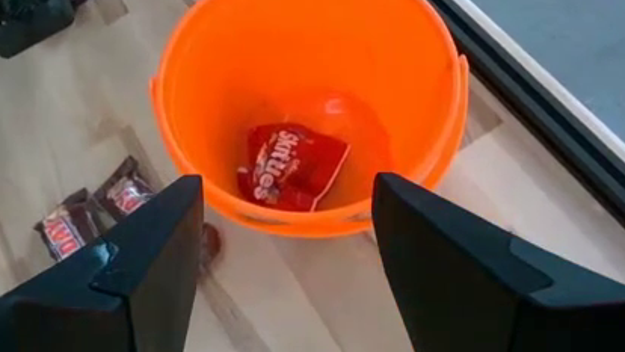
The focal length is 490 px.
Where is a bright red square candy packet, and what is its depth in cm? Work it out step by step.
Location: (295, 156)
Edges: (248, 155), (332, 180)
Apparent size = sqrt((332 - 248)^2 + (180 - 155)^2) = 88 px
Actual size ≈ 5.7 cm
Distance from the camera = focal length * actual size / apparent size = 490 * 5.7 / 88 = 31.7 cm
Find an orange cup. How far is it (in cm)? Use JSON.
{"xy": [311, 44], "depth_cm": 31.6}
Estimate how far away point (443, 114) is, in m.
0.229
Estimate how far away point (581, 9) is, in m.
1.311
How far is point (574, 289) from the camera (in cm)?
6.1
